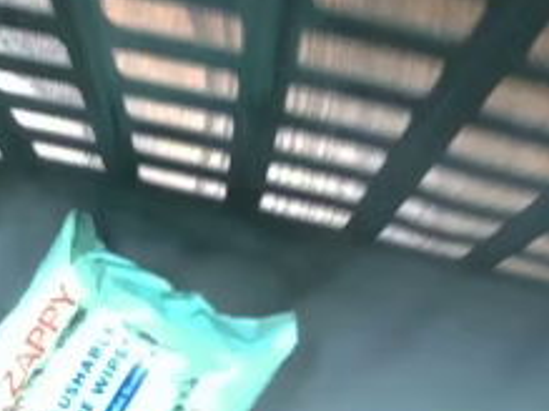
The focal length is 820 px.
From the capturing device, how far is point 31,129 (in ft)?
0.71

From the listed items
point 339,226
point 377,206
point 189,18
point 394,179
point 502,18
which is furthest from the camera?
point 339,226

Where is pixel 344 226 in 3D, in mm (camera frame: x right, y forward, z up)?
(20, 238, -6)

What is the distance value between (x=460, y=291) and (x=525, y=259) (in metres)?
0.03

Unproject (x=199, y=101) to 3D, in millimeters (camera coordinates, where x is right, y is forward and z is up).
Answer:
(-16, 178, 23)

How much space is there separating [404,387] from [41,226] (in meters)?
0.12

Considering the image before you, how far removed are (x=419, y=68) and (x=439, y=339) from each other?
131mm

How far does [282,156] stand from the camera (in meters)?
0.20

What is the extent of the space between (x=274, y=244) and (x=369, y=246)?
0.097 feet

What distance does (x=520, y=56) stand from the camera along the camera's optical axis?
0.13 metres

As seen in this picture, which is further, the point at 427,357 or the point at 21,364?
the point at 427,357

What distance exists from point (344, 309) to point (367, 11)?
13.8 centimetres

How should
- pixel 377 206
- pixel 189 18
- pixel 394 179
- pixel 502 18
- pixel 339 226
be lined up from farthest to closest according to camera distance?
pixel 339 226 > pixel 377 206 > pixel 394 179 > pixel 189 18 > pixel 502 18

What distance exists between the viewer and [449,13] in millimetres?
126

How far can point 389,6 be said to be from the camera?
128mm

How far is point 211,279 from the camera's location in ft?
0.83

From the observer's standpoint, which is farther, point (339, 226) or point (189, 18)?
point (339, 226)

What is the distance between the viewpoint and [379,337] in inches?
9.94

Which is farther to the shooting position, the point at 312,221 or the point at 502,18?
the point at 312,221

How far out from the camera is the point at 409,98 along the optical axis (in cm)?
15.5

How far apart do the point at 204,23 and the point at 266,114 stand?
0.04 meters

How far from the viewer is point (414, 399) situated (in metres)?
0.25

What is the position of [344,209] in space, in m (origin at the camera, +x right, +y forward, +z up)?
(0.019, 0.224, -0.001)
